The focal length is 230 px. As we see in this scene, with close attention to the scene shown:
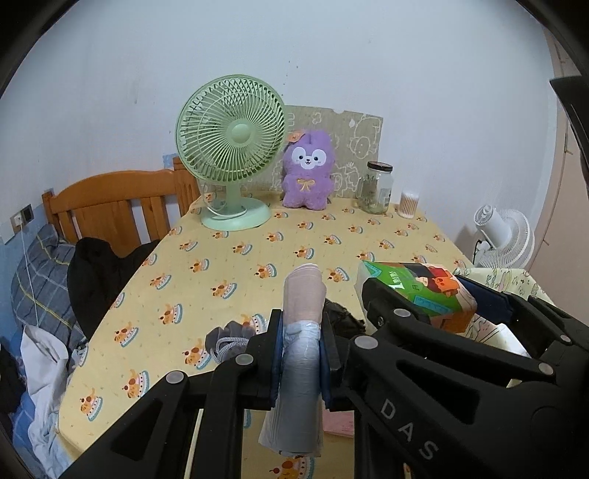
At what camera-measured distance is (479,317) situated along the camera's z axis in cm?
16.9

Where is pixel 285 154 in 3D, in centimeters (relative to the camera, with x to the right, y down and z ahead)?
(-3.2, -28.2, 57.7)

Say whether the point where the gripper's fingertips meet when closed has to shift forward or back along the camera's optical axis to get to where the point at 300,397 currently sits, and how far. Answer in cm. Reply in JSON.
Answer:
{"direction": "back", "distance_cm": 5.6}

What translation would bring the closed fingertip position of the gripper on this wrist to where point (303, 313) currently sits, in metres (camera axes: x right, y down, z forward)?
(0.003, -0.010, -0.032)

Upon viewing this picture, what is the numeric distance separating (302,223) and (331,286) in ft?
0.724

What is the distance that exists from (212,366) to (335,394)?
0.667 ft

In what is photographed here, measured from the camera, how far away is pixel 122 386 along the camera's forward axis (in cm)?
16.8

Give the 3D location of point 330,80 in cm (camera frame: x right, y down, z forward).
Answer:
(9.4, -49.9, 49.4)

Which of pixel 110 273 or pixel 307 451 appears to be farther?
pixel 110 273

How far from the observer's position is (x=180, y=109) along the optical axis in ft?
1.672

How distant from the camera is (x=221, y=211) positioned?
0.502 metres

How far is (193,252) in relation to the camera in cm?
40.0

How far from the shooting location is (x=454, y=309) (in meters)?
0.106

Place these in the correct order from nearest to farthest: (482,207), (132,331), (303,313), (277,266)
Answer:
(303,313) < (132,331) < (277,266) < (482,207)

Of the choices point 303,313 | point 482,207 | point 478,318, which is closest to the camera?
point 303,313

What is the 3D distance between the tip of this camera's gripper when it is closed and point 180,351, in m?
0.185

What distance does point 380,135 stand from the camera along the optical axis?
584 mm

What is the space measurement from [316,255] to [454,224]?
70.0 centimetres

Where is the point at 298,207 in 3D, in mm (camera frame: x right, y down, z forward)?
(4, -134, 604)

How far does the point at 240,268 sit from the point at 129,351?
22.4cm

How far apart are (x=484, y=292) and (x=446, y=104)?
76.0 cm

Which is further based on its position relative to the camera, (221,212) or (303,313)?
(221,212)

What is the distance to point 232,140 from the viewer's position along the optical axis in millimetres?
338

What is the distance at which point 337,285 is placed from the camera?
347 mm

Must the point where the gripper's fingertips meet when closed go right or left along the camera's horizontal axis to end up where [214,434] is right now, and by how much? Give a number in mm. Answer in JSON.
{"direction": "left", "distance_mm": 19}

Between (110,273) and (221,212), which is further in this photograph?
(110,273)

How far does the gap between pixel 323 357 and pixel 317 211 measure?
0.536m
